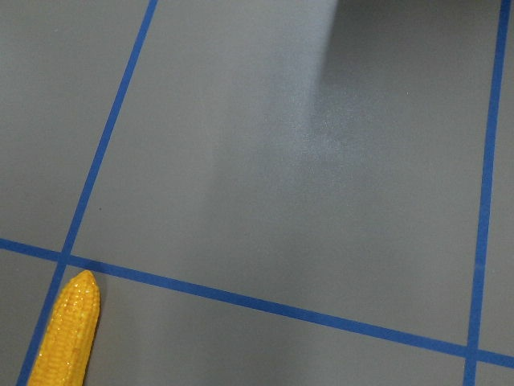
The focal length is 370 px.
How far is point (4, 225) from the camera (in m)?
0.390
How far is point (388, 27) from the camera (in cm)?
41.8
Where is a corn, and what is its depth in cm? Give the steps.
Pixel: (63, 357)
Opposite edges: (48, 324), (92, 339)
Span in pixels = √((92 - 48)² + (339 - 324)²) = 46 px
True span ≈ 4.1 cm
Distance from the camera = focal length · true span / span in pixels = 370 · 4.1 / 46 = 33.0 cm
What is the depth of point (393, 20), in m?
0.420
